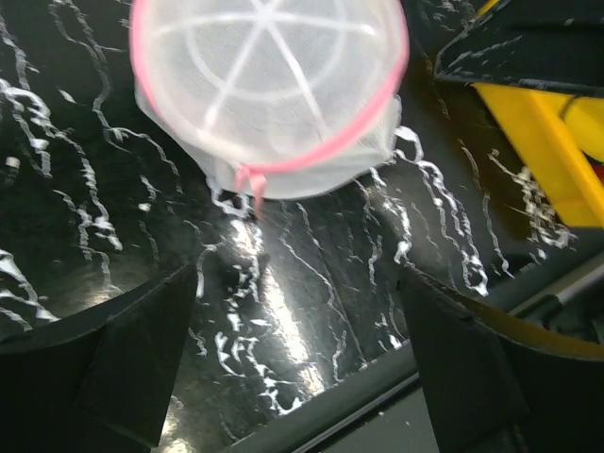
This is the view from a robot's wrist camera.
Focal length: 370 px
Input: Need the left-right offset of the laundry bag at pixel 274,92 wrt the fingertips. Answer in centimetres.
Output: left by 1.5 centimetres
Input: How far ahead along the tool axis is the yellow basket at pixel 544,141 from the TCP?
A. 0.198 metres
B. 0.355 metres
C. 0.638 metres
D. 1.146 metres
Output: A
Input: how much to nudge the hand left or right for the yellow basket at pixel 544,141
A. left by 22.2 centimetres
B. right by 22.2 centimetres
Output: B
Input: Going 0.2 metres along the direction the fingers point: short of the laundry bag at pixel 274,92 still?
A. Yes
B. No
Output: B
